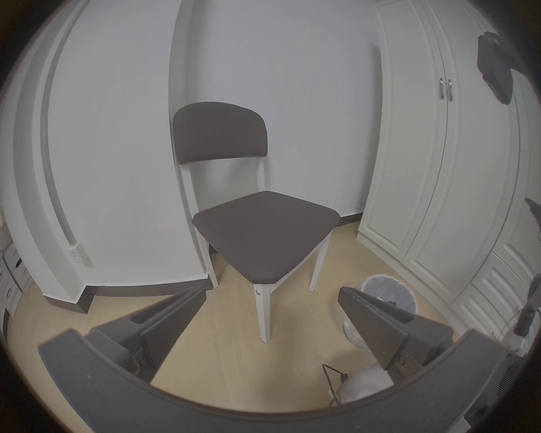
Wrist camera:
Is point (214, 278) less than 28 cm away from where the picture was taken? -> no
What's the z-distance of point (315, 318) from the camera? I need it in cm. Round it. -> It's about 55 cm away.
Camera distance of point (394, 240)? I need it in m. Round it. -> Roughly 0.72 m.
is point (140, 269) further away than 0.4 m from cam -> yes
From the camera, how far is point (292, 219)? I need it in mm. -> Its depth is about 427 mm.
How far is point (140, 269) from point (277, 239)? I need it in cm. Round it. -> ~66 cm
